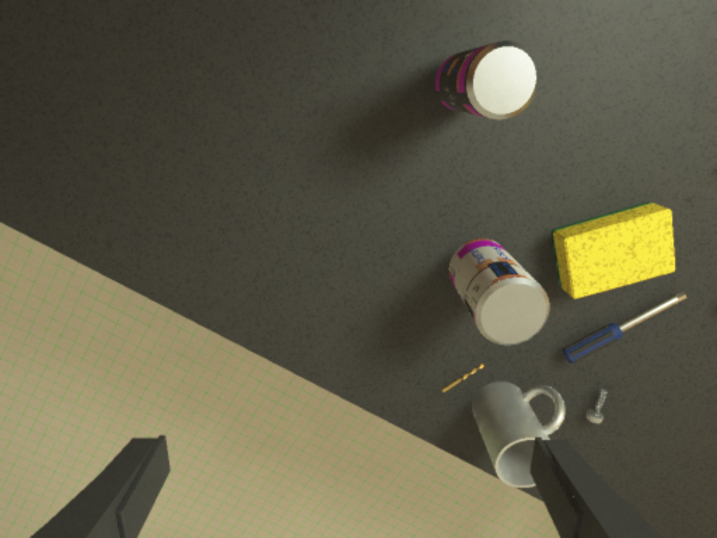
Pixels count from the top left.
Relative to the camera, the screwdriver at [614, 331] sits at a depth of 21.8in.
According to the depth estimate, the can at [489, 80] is 13.7in from the camera.
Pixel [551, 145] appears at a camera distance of 19.5in.
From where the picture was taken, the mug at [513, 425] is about 20.5in away.
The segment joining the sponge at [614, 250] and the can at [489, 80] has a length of 10.0in.
